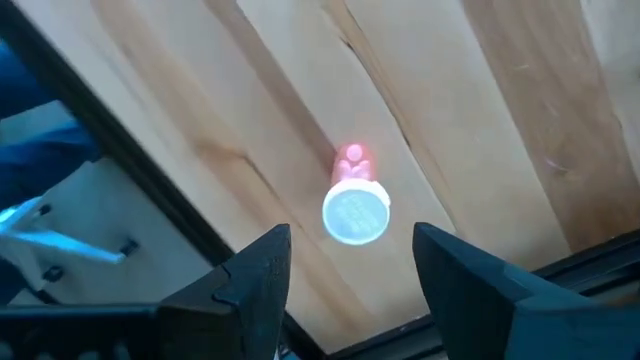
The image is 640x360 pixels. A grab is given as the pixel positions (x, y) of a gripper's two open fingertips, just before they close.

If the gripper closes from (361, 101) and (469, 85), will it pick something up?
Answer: No

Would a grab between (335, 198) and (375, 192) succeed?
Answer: No

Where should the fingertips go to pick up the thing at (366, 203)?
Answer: [[303, 188], [405, 182]]

